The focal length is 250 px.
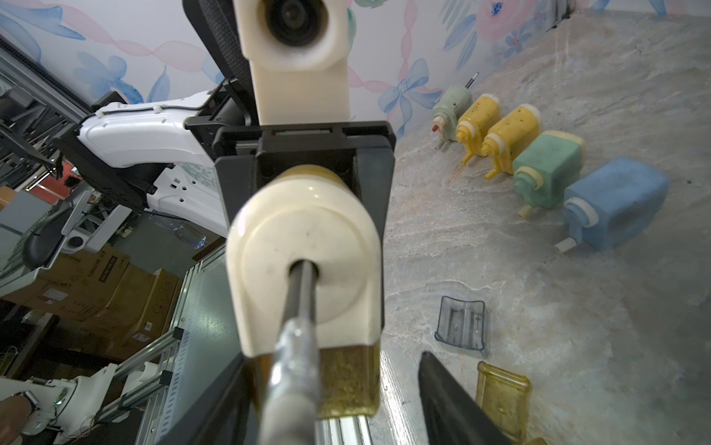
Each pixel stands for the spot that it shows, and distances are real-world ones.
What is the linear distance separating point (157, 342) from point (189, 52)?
2.296 ft

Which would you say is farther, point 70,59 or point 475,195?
point 70,59

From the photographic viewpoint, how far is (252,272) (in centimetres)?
6.8

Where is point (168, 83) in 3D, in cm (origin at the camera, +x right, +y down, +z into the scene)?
(-37.6, -28.5, 54.6)

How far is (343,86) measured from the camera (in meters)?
0.114

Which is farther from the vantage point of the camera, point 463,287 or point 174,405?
point 174,405

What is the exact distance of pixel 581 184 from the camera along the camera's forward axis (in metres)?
0.291

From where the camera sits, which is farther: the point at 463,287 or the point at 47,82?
the point at 47,82

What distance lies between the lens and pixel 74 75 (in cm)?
51.1

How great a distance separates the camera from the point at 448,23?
0.581m

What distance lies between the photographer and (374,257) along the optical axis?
7.1cm

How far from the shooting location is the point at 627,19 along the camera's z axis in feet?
1.554

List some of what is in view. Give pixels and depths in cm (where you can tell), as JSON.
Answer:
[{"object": "pencil", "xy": [296, 347]}, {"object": "yellow tray", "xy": [504, 404], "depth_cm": 28.0}]

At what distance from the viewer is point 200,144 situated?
0.780 ft

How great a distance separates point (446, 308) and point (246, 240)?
37.3 centimetres

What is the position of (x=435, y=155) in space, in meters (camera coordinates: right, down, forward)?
(0.213, -0.141, 0.554)

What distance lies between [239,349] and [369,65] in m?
0.692

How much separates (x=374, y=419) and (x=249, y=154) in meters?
0.373
